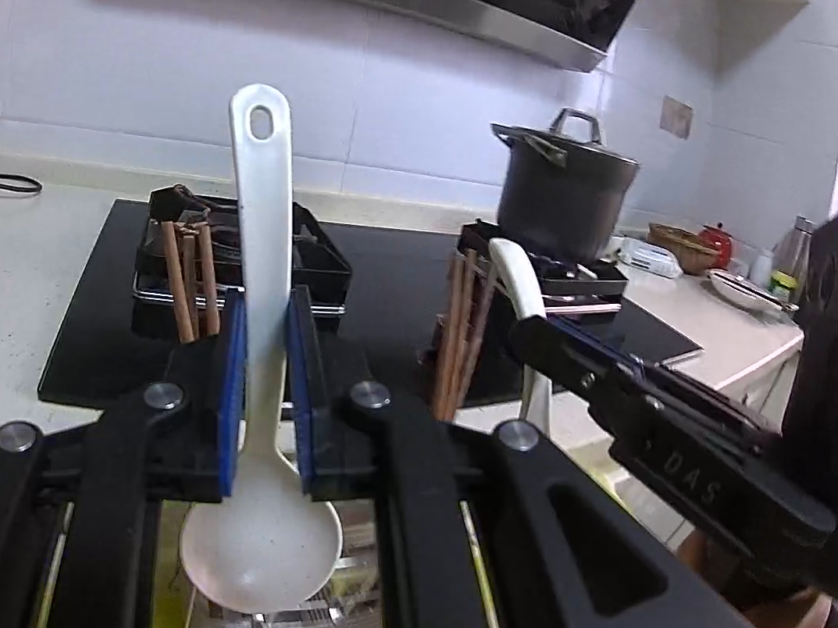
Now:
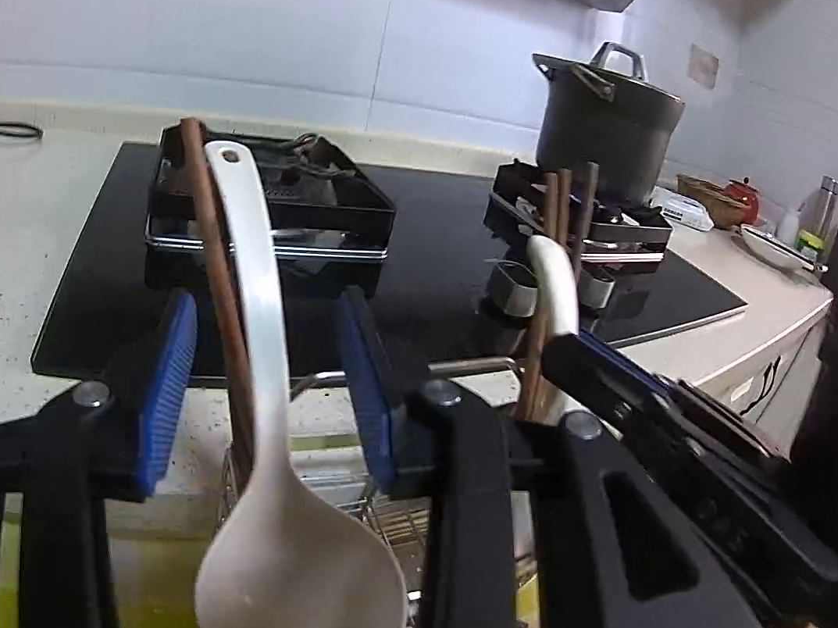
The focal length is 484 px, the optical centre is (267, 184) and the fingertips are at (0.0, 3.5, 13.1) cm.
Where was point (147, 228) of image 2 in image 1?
[135, 283]
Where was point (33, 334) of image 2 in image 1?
[39, 368]
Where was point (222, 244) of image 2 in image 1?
[188, 301]
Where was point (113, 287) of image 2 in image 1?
[106, 332]
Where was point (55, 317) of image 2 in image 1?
[58, 354]
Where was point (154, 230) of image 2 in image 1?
[140, 285]
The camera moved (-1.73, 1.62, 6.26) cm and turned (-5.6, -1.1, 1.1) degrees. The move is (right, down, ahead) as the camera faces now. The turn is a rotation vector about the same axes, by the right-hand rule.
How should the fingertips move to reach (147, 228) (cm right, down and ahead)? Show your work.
Match in image 1: (135, 283)
Lens distortion: small
Without the rotation = (135, 283) rotated by (5.6, 1.1, -1.1) degrees = (148, 237)
Parallax in y = 237 - 228 = 9 px, too small to triangulate
Depth by eye ≈ 37.8 cm
Right of the camera = (x - centre x) · depth / focal length = (147 - 267) · 37.8 / 484 = -9.4 cm
Down from the camera = (y - centre y) · depth / focal length = (228 - 184) · 37.8 / 484 = 3.4 cm
Offset = (right, down, depth) - fingertips = (-9.4, 3.4, 37.8) - (0.0, 3.5, 13.1) = (-9.4, -0.1, 24.7) cm
If I closed now, would that point be between the fingertips? no
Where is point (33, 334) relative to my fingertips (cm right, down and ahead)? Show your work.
Match in image 1: (39, 368)
Lens distortion: too large to triangulate
Depth by eye ≈ 26.1 cm
Right of the camera ≈ -14.3 cm
Down from the camera ≈ 9.2 cm
Offset = (right, down, depth) - fingertips = (-14.3, 9.2, 26.1) - (0.0, 3.5, 13.1) = (-14.3, 5.7, 13.0) cm
If I closed now, would that point be between the fingertips? no
